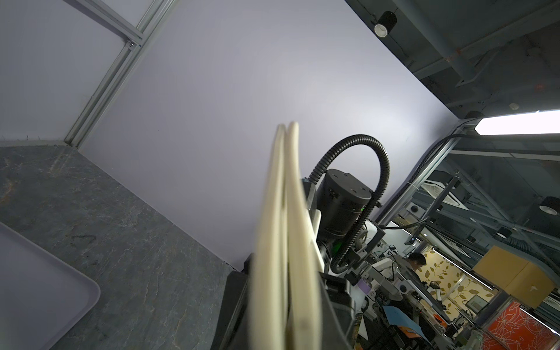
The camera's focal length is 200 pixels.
i need the depth for the lamp @ (515, 123)
I need it in centimetres. Reply in plain English.
In this image, the depth of the lamp @ (515, 123) is roughly 52.1 cm.
For the log: distance between pixel (319, 106) and the lamp @ (515, 123) (centimetres)? Reply in plain English.
Straight-line distance, pixel (319, 106) to the lamp @ (515, 123): 53.2 cm.
Please determine how far apart pixel (117, 169) and pixel (57, 288) are. I need it in centimetres. Reply in plain English.
The distance from pixel (117, 169) to pixel (57, 288) is 43.7 cm.
